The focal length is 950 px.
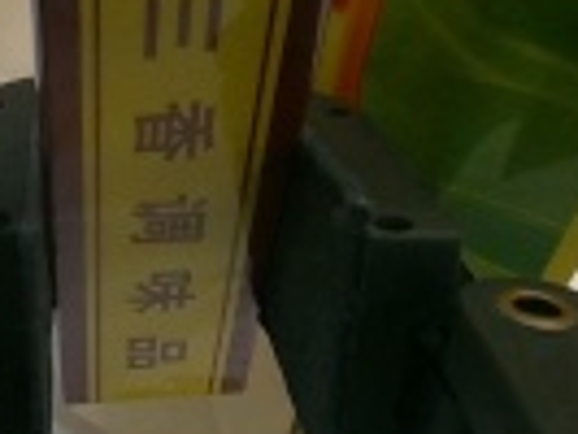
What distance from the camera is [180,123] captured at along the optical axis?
3.39 inches

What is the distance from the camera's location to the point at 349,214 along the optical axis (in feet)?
0.274

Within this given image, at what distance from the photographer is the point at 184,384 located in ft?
0.378

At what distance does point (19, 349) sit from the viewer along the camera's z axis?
80mm

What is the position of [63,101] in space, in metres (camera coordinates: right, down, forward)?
(-0.020, -0.010, 0.082)

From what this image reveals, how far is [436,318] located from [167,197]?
2.7 centimetres

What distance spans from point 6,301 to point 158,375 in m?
0.037

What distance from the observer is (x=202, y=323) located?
10.6cm

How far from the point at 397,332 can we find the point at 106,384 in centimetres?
4.2

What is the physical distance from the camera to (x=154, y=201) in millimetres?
92

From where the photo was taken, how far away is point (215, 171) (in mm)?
91

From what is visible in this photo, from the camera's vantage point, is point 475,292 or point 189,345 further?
point 189,345

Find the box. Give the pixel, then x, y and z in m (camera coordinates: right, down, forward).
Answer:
(180,101), at (-0.010, -0.010, 0.084)

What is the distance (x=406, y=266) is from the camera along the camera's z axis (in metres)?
0.082

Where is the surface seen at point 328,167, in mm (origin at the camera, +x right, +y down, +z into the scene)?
(3, -5, 89)

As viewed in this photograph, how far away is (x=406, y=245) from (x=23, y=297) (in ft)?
0.106
